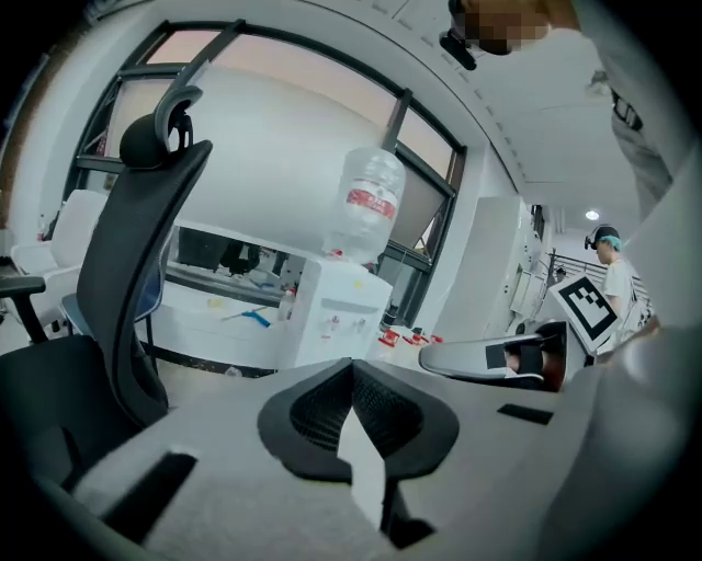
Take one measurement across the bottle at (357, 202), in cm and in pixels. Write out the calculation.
Actual span ≈ 23.5 cm
Edges: (337, 197), (396, 214)
Span in the image = √((396 - 337)² + (214 - 197)²) = 61 px
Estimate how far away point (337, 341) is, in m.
0.637
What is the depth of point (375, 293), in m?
0.611
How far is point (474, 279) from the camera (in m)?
1.203
